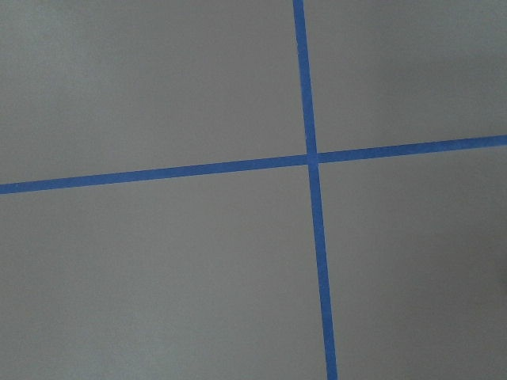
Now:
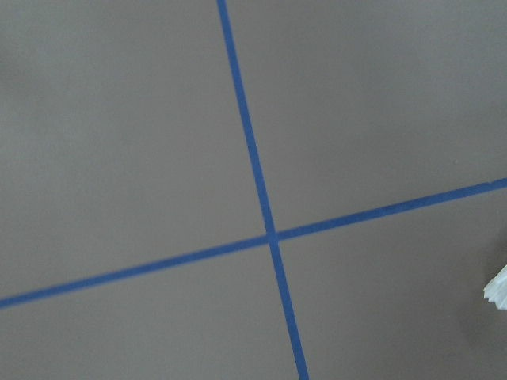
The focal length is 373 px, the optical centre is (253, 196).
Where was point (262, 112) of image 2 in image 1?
[321, 16]
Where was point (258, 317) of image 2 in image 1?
[285, 239]
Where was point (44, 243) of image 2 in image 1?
[64, 132]
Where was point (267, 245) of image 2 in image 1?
[306, 165]
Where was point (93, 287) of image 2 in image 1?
[112, 186]
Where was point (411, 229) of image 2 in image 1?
[465, 169]
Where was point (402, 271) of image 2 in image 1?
[446, 212]
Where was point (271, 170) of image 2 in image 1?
[321, 84]
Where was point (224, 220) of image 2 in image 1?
[262, 132]
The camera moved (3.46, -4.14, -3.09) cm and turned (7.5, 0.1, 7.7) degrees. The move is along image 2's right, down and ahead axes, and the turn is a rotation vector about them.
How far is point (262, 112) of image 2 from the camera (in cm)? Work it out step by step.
Same point in image 1: (321, 16)
Lens distortion: small
Corrected for the turn = (321, 16) rotated by (-7.5, -0.1, -7.7) degrees = (297, 66)
Disparity in y = 66 - 112 = -46 px
Pixels from centre = 66 - 196 = -130 px
Depth = (focal length × move down - pixels from centre × move ahead) / disparity = (373 × (-4.14) - (-130) × (-3.09)) / (-46) = (-1544.22 - 401.7) / (-46) = -1945.92 / (-46) = 42.3 cm
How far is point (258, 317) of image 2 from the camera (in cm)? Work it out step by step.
Same point in image 1: (285, 239)
Lens distortion: small
Corrected for the turn = (285, 239) rotated by (-7.5, -0.1, -7.7) degrees = (294, 285)
Disparity in x = 294 - 258 = 36 px
Pixels from centre = 294 - 253 = 41 px
Depth = (focal length × move right - pixels from centre × move ahead) / disparity = (373 × 3.46 - 41 × (-3.09)) / 36 = (1290.58 - (-126.69)) / 36 = 1417.27 / 36 = 39.4 cm
